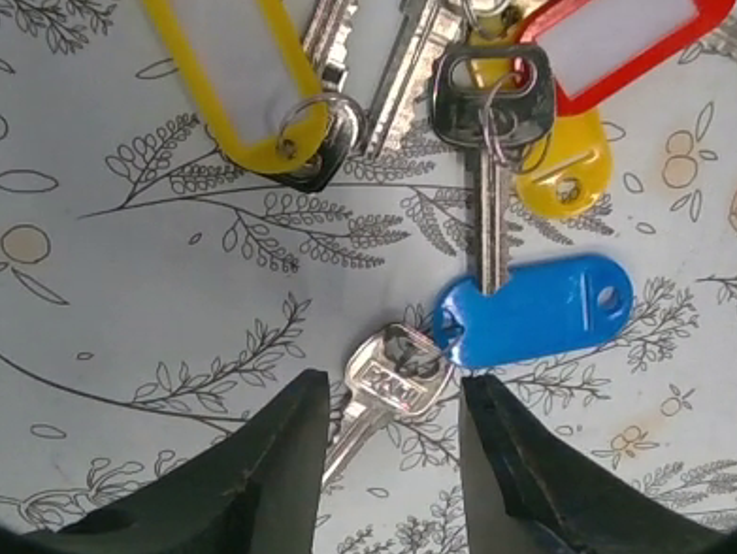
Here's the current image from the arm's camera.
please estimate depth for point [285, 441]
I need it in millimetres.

About 105 mm.

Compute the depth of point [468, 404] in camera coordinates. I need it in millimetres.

About 135 mm.

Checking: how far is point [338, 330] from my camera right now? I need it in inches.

About 6.4 in.

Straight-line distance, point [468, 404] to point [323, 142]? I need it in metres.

About 0.058 m.

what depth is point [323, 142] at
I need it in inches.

About 5.7 in.

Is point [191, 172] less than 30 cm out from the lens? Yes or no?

Yes.

